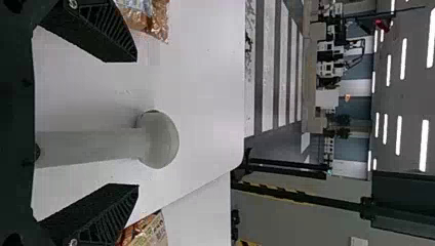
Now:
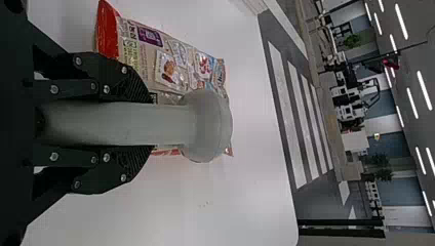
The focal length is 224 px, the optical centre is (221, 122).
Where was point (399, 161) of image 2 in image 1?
[359, 123]
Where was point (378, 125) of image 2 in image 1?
[351, 87]
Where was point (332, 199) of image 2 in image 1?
[292, 147]
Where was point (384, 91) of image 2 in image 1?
[367, 55]
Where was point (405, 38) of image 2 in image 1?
[406, 1]
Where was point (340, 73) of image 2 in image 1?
[331, 27]
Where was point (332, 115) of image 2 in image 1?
[313, 69]
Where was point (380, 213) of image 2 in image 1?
[330, 164]
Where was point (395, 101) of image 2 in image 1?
[374, 67]
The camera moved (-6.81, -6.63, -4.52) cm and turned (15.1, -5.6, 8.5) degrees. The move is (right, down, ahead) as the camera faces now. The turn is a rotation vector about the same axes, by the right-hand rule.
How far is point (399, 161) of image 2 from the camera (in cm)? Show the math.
Match in image 1: (359, 123)
Lens distortion: small
With the camera's turn undone = (359, 123) rotated by (-15.1, 5.6, -8.5) degrees = (398, 161)
Disparity in x = 398 - 399 = -1 px, too small to triangulate
Depth: about 1213.4 cm
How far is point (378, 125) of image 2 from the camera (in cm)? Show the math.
Match in image 1: (351, 87)
Lens distortion: small
With the camera's turn undone = (351, 87) rotated by (-15.1, 5.6, -8.5) degrees = (377, 125)
Disparity in x = 377 - 378 = -1 px, too small to triangulate
Depth: about 1288.5 cm
